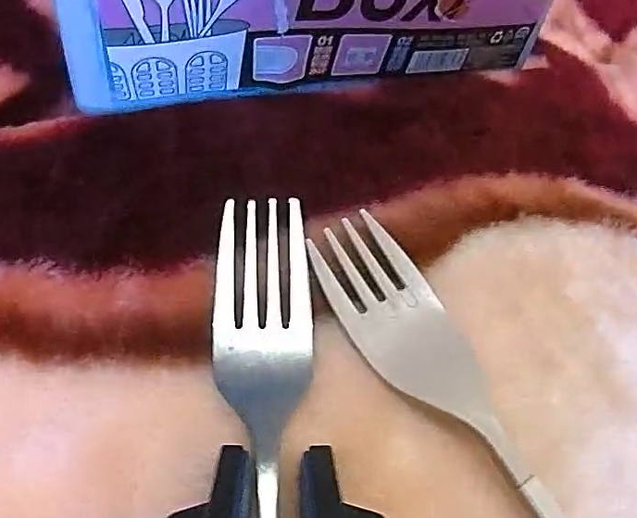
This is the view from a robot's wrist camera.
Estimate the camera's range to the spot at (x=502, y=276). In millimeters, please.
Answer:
154 mm
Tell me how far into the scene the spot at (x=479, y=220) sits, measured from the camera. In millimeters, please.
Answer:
164 mm
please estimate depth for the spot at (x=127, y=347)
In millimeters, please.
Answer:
129 mm
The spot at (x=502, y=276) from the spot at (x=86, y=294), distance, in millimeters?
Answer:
111 mm
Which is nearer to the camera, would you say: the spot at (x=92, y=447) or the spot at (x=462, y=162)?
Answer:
The spot at (x=92, y=447)
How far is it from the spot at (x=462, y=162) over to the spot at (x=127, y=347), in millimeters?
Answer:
117 mm
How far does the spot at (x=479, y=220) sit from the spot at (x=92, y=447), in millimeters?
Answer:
122 mm
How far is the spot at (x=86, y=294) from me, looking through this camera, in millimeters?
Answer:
134 mm
